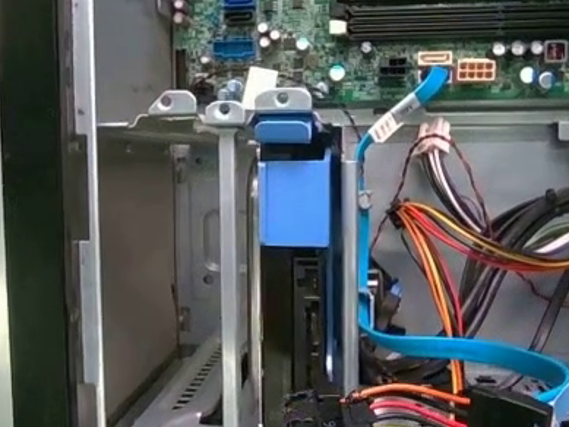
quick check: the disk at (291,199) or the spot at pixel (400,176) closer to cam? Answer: The disk at (291,199)
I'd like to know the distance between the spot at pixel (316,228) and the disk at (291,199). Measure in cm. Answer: 1.2 cm
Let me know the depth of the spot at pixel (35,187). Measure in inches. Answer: 6.6 in
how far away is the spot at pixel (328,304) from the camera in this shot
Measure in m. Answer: 0.188 m
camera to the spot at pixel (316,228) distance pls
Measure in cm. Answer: 17.7 cm
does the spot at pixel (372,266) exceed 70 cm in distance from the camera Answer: No
